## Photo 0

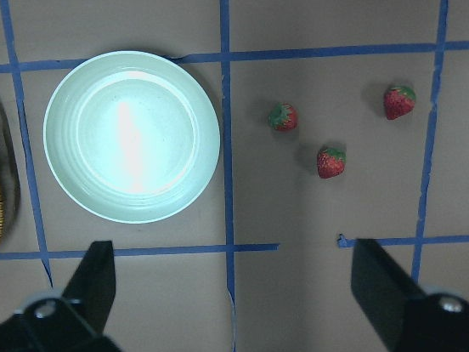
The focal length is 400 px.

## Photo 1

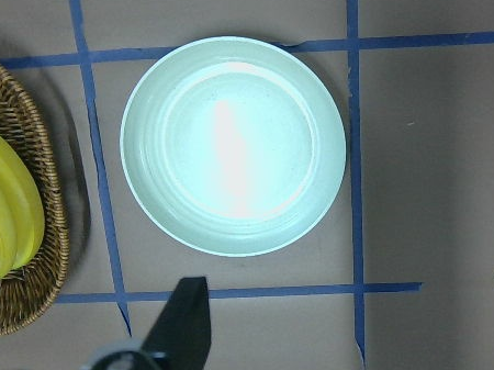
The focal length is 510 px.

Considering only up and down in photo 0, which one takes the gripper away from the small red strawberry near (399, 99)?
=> down
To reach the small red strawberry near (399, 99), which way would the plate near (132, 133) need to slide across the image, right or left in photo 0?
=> right
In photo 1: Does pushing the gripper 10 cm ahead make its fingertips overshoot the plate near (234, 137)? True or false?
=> false
